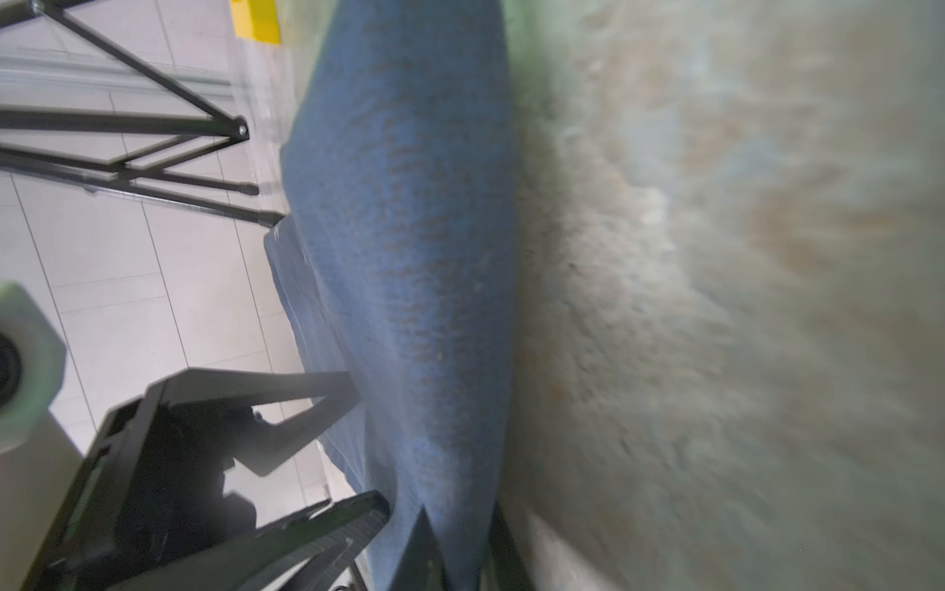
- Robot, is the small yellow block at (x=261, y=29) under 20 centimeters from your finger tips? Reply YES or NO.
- NO.
